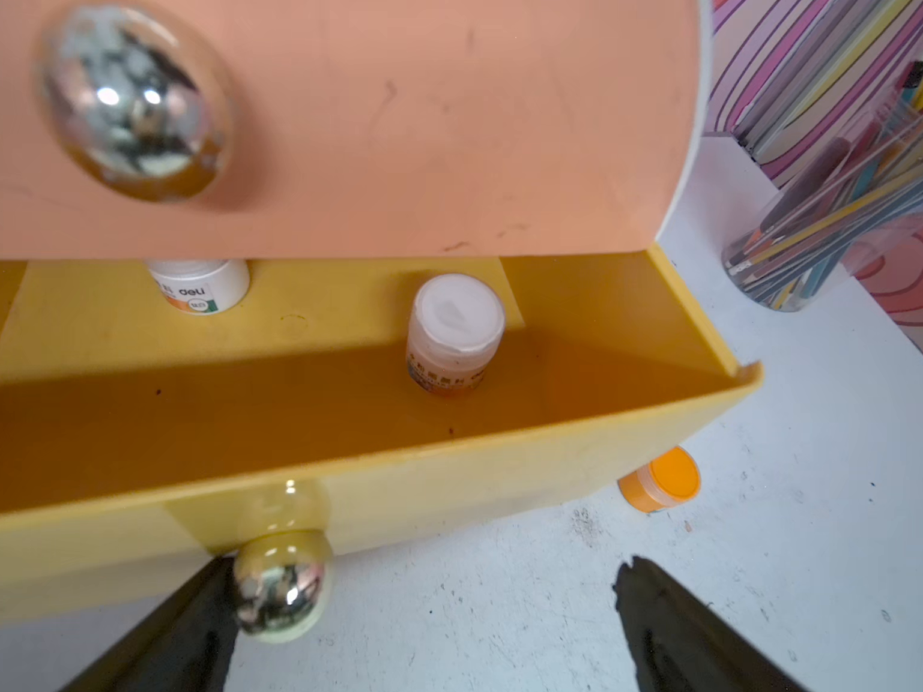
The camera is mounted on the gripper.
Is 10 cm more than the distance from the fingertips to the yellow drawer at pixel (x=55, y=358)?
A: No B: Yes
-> A
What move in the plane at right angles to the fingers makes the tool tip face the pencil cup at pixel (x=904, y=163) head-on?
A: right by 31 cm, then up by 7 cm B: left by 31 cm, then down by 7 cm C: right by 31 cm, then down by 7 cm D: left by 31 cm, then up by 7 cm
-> A
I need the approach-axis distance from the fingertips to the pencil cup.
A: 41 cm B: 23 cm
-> B
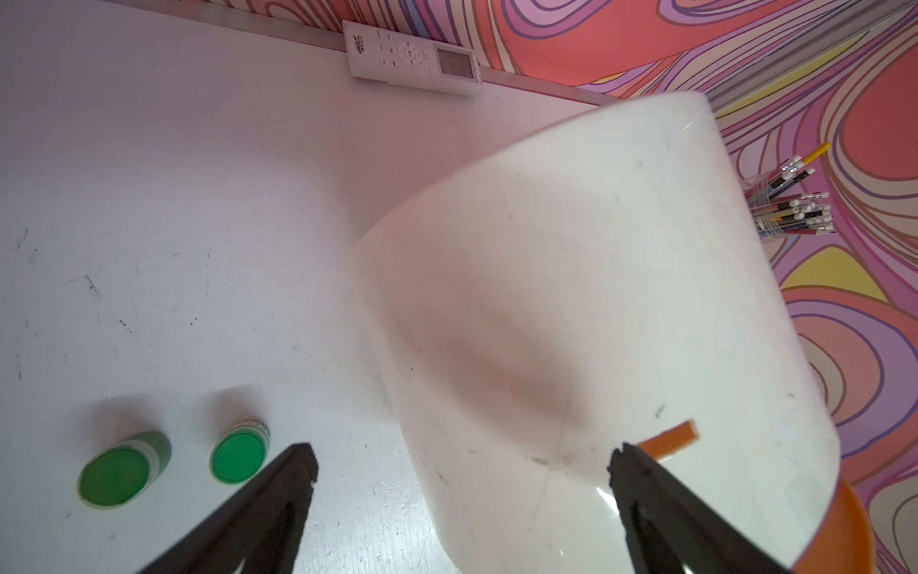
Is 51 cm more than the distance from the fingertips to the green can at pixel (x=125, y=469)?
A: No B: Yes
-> B
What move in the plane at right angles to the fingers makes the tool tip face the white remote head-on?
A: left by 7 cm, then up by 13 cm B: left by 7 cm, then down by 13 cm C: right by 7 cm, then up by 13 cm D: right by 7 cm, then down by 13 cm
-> A
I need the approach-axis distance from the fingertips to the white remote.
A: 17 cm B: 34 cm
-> B
